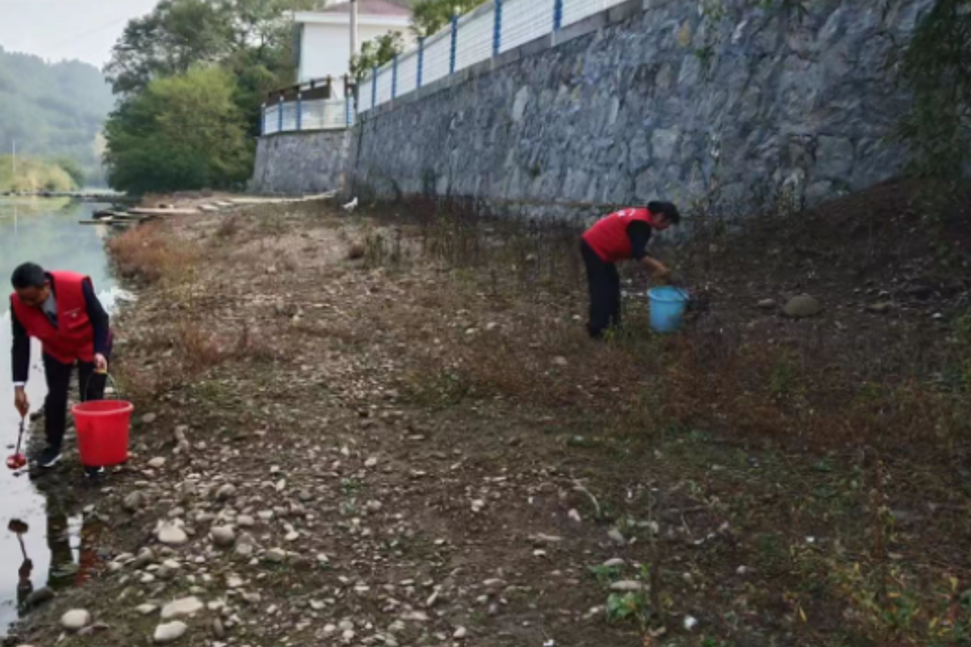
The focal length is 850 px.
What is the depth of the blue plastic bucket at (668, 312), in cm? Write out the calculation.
Edge pixels: (667, 285), (667, 332)
Actual size ~ 35.7 cm
Size in the image = 332 - 285 = 47 px
Distance from the camera = focal length * actual size / size in the image = 850 * 35.7 / 47 = 645.6 cm
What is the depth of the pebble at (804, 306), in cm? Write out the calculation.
Edge pixels: (781, 310), (822, 306)
Actual size ~ 30.6 cm
Size in the image = sqrt((822 - 781)**2 + (310 - 306)**2) = 41 px
Distance from the camera = focal length * actual size / size in the image = 850 * 30.6 / 41 = 634.4 cm
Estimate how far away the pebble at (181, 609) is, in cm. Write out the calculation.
Edge pixels: (159, 612), (203, 603)
Actual size ~ 19.6 cm
Size in the image = sqrt((203 - 159)**2 + (612 - 603)**2) = 45 px
Distance from the camera = focal length * actual size / size in the image = 850 * 19.6 / 45 = 370.2 cm
